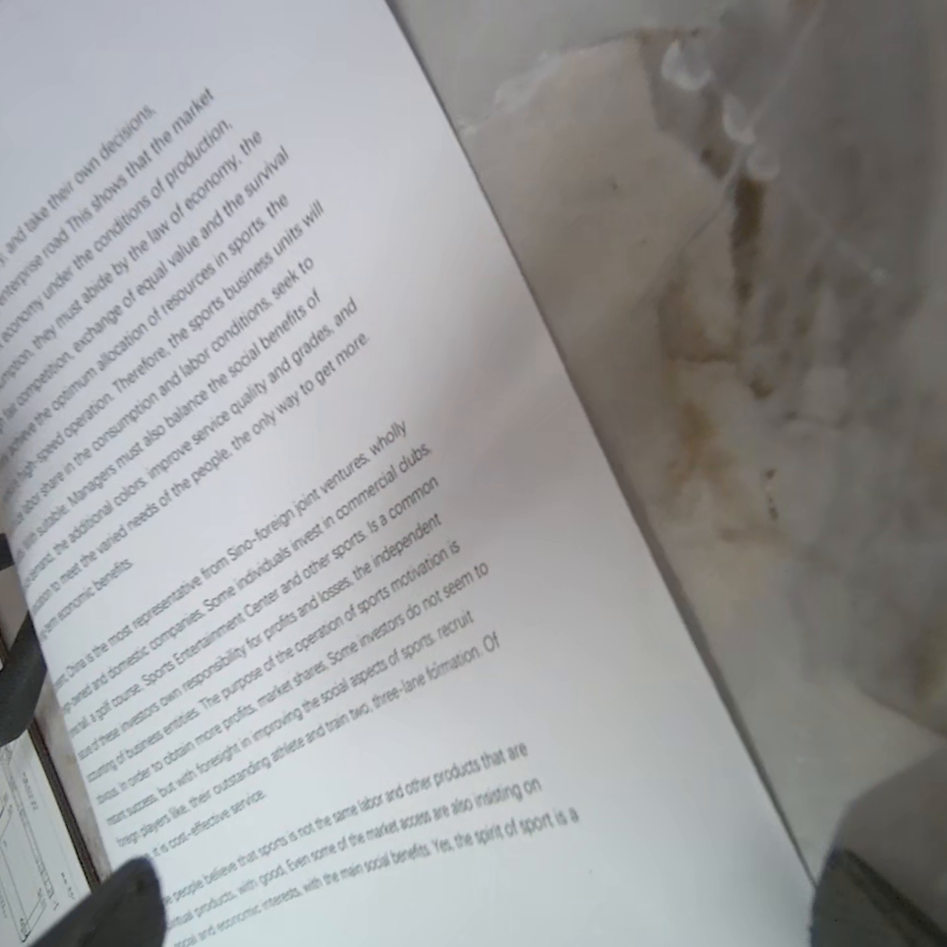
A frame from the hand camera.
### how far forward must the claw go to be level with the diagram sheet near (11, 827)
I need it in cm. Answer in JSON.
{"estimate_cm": 16.1}

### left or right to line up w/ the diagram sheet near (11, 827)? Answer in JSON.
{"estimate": "left"}

